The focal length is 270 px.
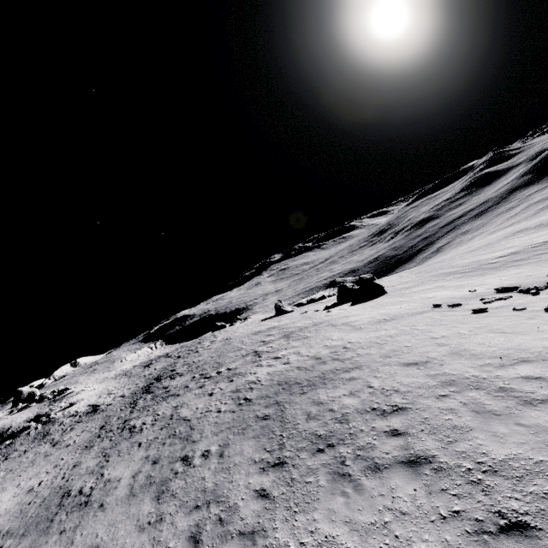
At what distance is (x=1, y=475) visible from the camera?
23.7 metres

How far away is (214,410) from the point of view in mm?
15148

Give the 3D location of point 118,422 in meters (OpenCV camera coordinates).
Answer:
(-12.89, 12.32, 22.72)

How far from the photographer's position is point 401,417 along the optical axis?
8.23 metres

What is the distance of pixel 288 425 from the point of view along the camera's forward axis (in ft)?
34.3

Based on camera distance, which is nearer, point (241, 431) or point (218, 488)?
point (218, 488)

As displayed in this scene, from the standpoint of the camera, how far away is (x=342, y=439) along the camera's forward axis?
27.5 feet

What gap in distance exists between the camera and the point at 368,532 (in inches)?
213

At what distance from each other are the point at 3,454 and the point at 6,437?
175 inches

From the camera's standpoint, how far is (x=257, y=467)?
29.0ft

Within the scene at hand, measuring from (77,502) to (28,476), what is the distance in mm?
12726

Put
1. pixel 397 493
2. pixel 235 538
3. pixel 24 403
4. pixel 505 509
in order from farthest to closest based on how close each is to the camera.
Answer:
pixel 24 403, pixel 235 538, pixel 397 493, pixel 505 509

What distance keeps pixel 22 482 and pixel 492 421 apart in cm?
2867

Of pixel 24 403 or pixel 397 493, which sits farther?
pixel 24 403

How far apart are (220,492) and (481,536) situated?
687 centimetres

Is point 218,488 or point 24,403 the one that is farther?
point 24,403

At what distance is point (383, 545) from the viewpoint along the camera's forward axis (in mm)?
5070

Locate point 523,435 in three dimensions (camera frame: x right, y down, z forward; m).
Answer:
(5.50, 3.56, 6.04)

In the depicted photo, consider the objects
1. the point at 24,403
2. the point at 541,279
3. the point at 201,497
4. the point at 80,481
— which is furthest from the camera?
the point at 24,403

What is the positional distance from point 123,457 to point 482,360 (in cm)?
1776

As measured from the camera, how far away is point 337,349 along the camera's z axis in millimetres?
15992

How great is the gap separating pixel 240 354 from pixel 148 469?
1285 cm

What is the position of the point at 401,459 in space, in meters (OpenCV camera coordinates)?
(3.15, 4.59, 6.78)
